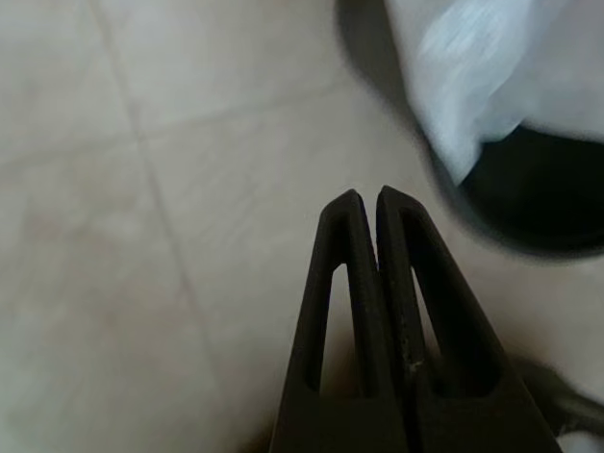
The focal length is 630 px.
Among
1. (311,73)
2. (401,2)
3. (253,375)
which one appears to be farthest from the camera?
(253,375)

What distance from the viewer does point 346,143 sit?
0.643 meters

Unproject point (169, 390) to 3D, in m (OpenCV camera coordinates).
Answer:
(-0.158, 0.197, 0.743)

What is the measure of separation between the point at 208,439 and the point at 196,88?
17.74 inches

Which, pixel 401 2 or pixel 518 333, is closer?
pixel 401 2

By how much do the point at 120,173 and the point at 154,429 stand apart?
1.116 ft

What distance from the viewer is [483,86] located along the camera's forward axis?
34.0 cm

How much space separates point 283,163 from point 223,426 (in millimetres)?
360

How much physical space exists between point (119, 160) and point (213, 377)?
0.295 meters

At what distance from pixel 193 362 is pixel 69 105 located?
32.6cm

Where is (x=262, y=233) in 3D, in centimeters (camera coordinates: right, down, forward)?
(-4.3, 0.8, 67.0)

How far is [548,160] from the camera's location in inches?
17.85

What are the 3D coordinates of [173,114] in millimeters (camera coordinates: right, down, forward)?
(-120, -104, 587)

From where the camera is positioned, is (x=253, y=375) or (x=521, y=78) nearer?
(x=521, y=78)

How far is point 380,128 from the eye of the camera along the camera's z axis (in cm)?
64.3

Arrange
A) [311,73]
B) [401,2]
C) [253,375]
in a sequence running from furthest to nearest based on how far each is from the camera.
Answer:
[253,375]
[311,73]
[401,2]

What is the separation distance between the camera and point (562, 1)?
0.300m

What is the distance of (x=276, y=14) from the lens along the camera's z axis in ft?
1.853

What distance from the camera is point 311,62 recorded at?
0.592m

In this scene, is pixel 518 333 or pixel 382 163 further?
pixel 518 333

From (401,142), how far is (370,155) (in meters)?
0.035

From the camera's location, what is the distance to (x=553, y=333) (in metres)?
0.861

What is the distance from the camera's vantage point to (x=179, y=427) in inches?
30.36
